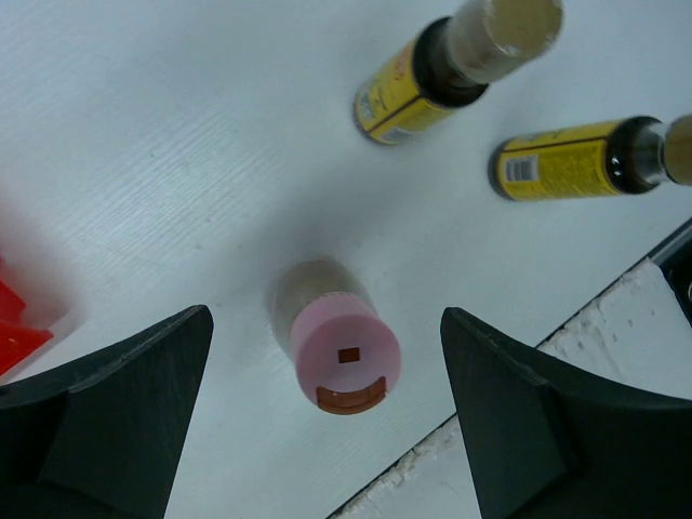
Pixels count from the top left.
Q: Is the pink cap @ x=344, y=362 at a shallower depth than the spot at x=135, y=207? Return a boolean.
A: true
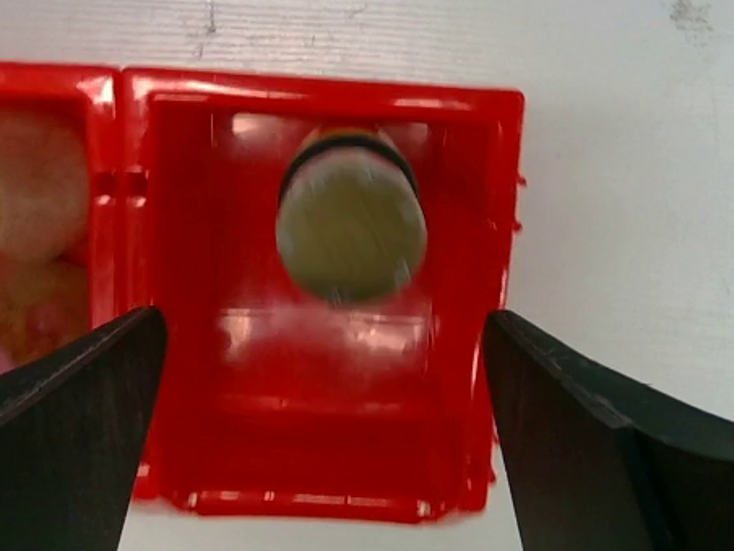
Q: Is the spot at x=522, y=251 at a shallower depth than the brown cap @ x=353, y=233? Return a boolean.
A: false
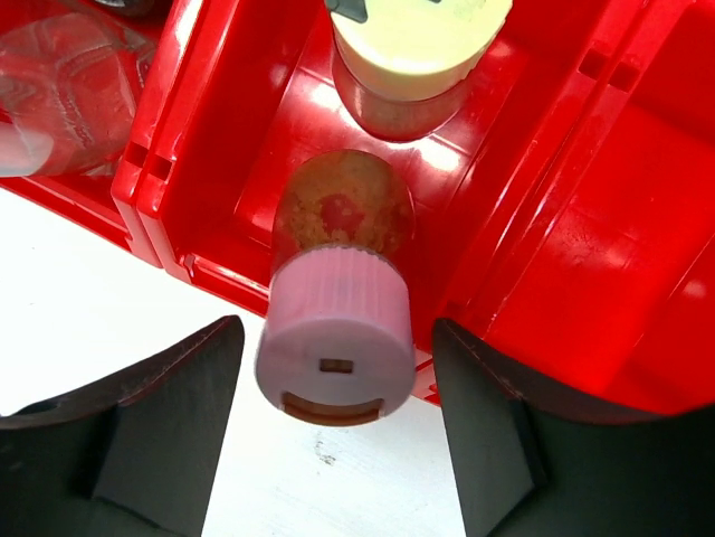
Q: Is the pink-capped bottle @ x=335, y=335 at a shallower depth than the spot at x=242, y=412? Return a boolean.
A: true
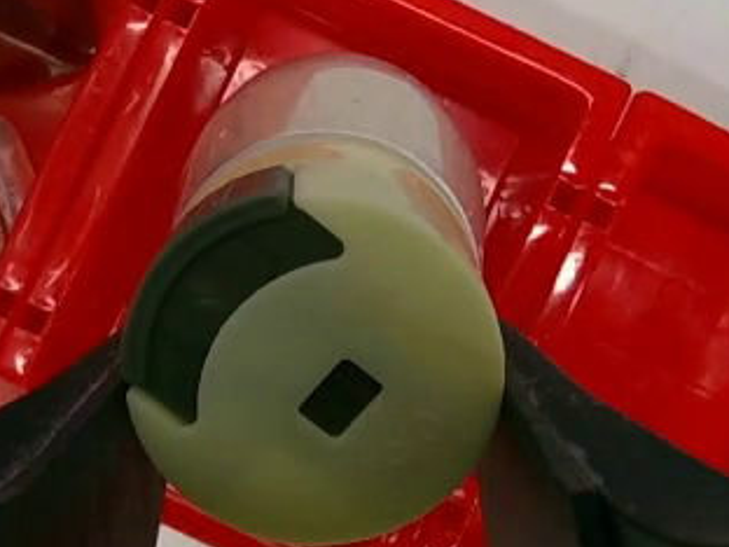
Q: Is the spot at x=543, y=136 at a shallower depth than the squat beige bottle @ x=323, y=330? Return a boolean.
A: false
